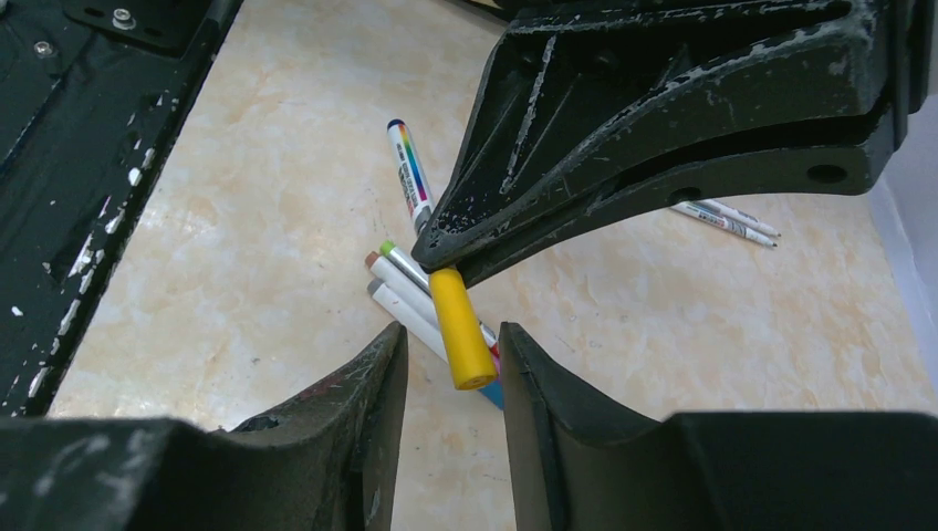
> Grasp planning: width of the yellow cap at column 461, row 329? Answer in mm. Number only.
11
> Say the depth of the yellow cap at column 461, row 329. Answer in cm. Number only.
13
